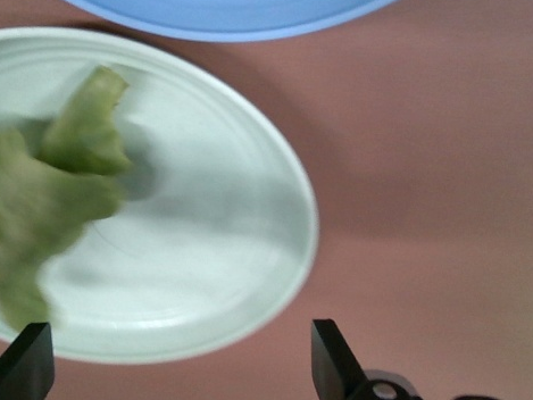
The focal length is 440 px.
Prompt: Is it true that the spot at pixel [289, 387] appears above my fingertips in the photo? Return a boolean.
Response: False.

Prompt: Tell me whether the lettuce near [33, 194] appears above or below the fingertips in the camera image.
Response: In the camera image, the lettuce near [33, 194] is above the fingertips.

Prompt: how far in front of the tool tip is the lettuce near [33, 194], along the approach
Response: 2.1cm in the pointing direction.

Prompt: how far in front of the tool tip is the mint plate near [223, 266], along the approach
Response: 6.1cm in the pointing direction.

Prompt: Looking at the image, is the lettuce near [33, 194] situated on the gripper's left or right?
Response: Hmm, left.

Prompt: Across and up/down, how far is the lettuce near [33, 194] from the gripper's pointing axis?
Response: Go 6.2cm to the left and 4.6cm up.

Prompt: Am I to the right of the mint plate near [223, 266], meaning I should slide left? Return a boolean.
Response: false

